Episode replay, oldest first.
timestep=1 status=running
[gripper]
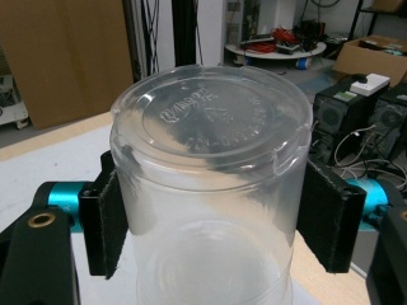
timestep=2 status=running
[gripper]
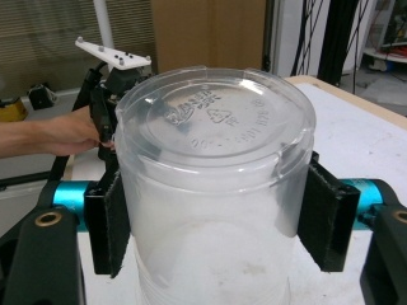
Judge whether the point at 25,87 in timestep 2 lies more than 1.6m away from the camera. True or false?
True
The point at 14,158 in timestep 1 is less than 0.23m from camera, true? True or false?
False
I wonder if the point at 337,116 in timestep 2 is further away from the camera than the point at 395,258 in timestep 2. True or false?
True
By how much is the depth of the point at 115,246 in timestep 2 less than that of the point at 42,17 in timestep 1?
1.38m
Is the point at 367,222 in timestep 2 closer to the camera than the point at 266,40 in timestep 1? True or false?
True
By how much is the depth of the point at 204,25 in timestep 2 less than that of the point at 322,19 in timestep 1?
1.19m
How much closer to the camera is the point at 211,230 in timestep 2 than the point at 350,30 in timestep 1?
2.60m
